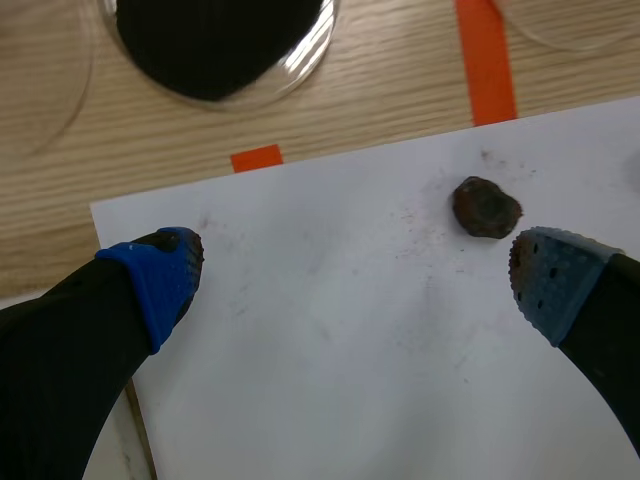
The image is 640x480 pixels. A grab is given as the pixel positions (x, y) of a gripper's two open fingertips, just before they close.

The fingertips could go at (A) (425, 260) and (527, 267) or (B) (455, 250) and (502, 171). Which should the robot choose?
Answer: B

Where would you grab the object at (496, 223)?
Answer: [[452, 253], [504, 167]]

